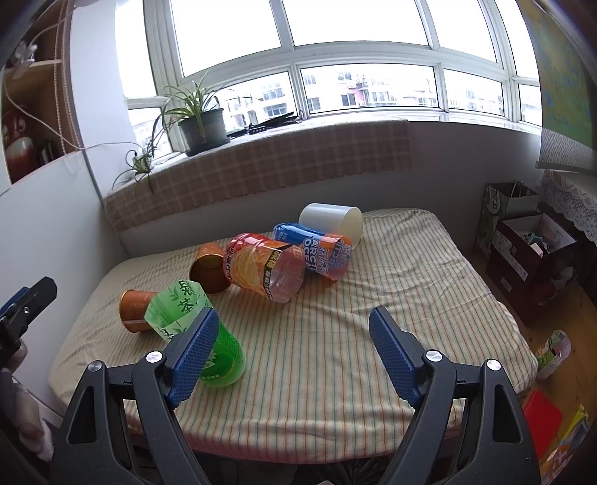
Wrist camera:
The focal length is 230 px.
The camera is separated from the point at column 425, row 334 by 8.7 in.
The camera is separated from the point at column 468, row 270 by 11.0 in.
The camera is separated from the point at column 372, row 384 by 7.6 in.
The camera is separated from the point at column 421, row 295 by 10.6 in.
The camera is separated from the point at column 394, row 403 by 6.6 in.
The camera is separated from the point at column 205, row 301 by 7.6 in.
